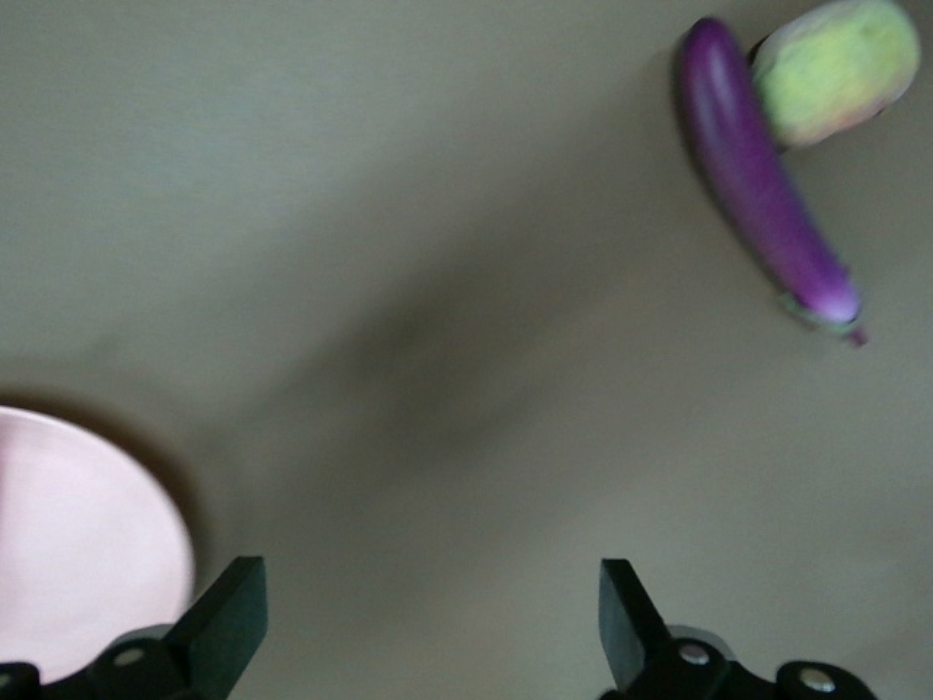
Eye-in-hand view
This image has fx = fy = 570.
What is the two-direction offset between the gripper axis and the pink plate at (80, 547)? left: 21.3 cm / down: 6.0 cm
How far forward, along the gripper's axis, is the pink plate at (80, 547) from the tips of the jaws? 15.0 cm
